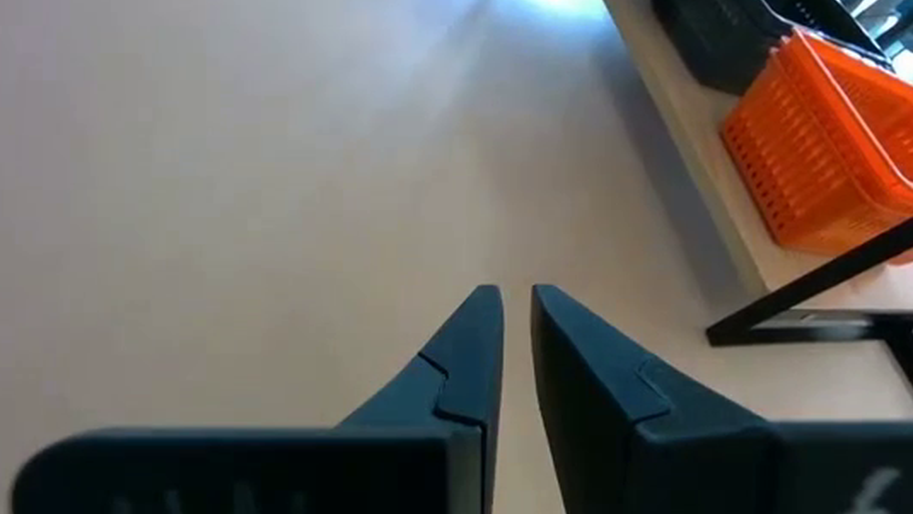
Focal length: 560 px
### I'm aiming for the orange basket located at (852, 156): left or right from here?
Right.

### gripper-frame offset to the black basket located at (727, 16), in inches?
Right 6 inches, up 2 inches, forward 11 inches.

### What distance along the pointing axis separates the jaws from the orange basket located at (852, 156), in inches?
6 inches.

